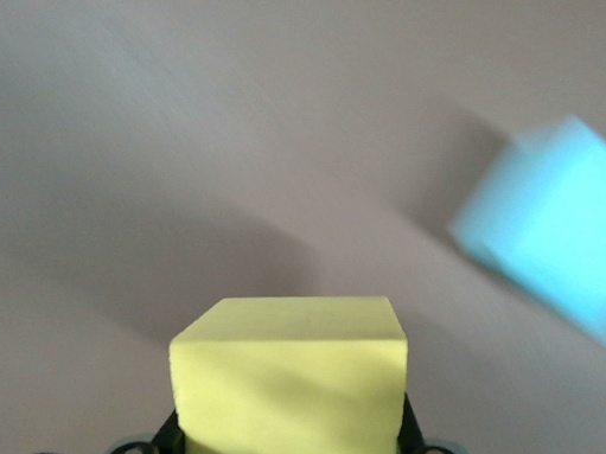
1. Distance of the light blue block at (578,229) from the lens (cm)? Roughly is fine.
Around 18 centimetres.
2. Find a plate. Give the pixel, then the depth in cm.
Plate not visible.
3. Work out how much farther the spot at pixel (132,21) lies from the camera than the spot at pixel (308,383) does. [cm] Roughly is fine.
Around 13 centimetres.
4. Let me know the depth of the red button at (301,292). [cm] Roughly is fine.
Not in view.
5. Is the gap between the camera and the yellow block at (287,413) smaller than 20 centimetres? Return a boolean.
True
